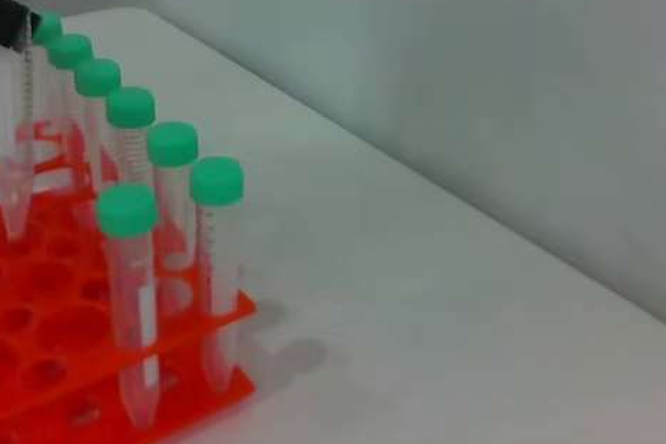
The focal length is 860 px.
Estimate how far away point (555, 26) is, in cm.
47.7
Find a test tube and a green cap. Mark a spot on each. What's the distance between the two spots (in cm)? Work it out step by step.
Test tube: pixel (125, 211), depth ≈ 31.9 cm
Green cap: pixel (218, 179), depth ≈ 33.9 cm
Gap across the image ≈ 3.3 cm
Depth gap = 33.9 - 31.9 = 2.0 cm
Straight-line distance = √(gap across the image² + depth gap²) = √(3.3² + 2.0²) = 3.9 cm
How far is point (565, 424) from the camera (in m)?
0.41
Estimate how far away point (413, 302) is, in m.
0.48
